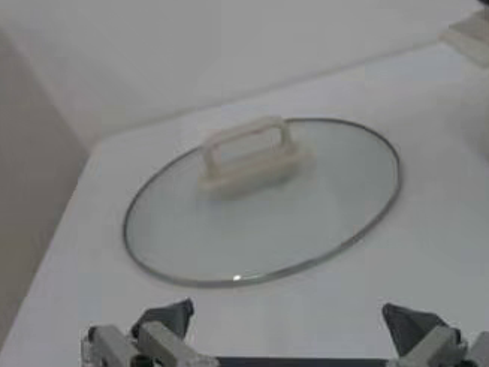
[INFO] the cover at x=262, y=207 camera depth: 46.5 centimetres
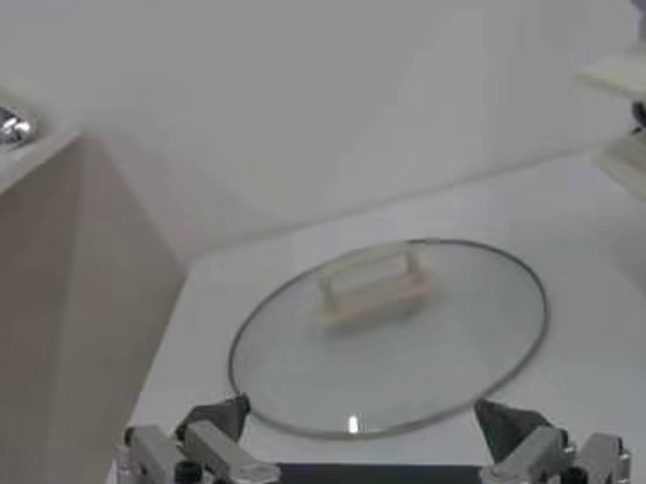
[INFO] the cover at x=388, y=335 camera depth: 49.6 centimetres
